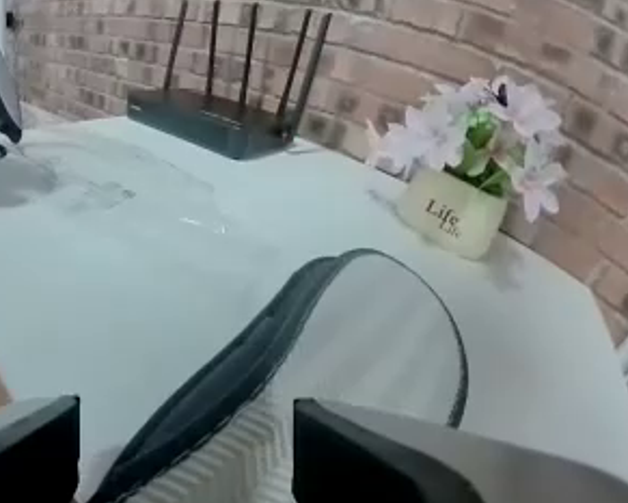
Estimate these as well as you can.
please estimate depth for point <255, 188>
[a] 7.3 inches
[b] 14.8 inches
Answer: [b]
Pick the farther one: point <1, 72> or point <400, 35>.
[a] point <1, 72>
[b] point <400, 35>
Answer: [b]
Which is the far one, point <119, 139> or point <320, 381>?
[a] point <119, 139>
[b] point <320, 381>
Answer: [a]
